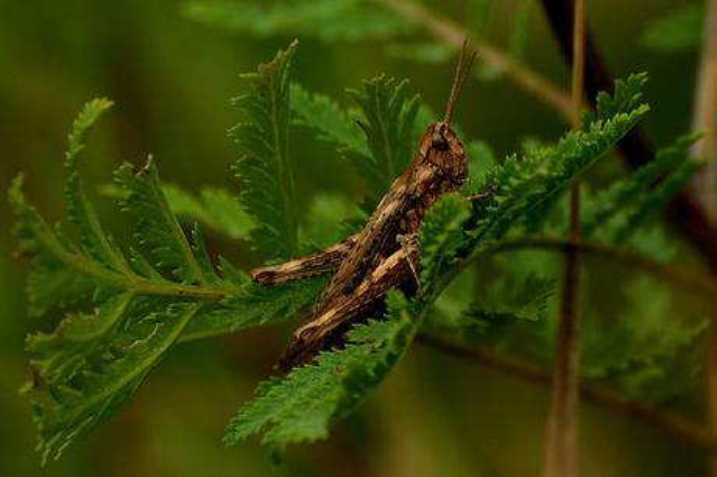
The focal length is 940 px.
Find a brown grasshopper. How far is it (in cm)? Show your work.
Location: (376, 240)
Opposite edges: (279, 368), (473, 56)
Size in the image = √((473 − 279)² + (368 − 56)²) = 367 px
Physical size ≈ 2.4 cm
Distance = focal length × physical size / size in the image = 940 × 2.4 / 367 = 6.1 cm
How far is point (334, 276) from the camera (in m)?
0.059
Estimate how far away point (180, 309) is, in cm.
5.3
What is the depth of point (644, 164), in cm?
6.2
